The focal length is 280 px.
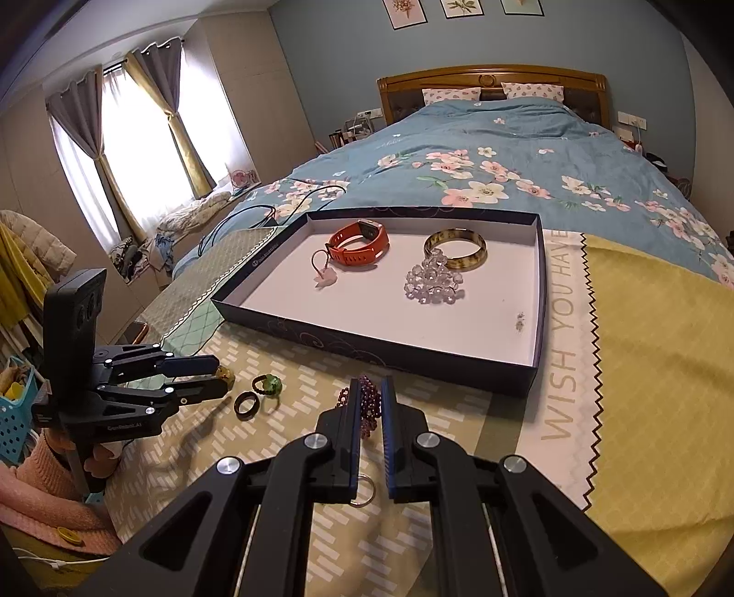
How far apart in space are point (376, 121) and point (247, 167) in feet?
4.07

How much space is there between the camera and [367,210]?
1.071 ft

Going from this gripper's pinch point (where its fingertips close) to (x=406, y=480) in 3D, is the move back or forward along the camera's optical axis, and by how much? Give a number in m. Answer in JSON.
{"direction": "back", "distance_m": 0.063}

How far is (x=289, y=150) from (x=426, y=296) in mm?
2781

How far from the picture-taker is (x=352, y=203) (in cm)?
56.6

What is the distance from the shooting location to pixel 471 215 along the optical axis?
0.27m

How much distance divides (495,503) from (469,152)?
872mm

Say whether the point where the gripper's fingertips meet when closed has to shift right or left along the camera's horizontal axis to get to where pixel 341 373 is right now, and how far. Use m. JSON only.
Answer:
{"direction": "left", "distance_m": 0.020}

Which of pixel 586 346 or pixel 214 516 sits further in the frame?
pixel 586 346

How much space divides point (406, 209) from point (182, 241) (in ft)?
6.89

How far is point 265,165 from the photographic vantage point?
2.18 metres

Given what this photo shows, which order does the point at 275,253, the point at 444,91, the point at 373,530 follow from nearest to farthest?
the point at 373,530 < the point at 275,253 < the point at 444,91

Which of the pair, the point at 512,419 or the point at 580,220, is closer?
the point at 512,419

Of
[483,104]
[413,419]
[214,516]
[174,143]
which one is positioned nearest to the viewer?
[214,516]

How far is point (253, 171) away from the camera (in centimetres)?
214.2

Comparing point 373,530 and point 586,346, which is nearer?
point 373,530

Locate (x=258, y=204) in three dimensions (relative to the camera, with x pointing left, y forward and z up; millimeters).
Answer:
(406, 921, 417)

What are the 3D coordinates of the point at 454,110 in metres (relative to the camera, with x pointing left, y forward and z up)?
(-0.552, 1.385, 1.325)

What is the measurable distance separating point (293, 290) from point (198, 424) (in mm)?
165

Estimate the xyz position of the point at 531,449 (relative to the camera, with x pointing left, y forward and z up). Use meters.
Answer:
(-0.089, 0.124, -0.072)

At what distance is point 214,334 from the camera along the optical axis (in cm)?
27.4

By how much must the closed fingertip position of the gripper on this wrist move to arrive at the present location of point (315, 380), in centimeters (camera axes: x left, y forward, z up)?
(3.9, 7.0, -0.9)

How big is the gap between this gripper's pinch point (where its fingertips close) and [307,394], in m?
0.08

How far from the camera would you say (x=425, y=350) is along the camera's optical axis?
156 mm

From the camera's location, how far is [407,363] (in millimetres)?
175

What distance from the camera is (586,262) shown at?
207 millimetres

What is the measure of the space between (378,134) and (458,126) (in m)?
0.56
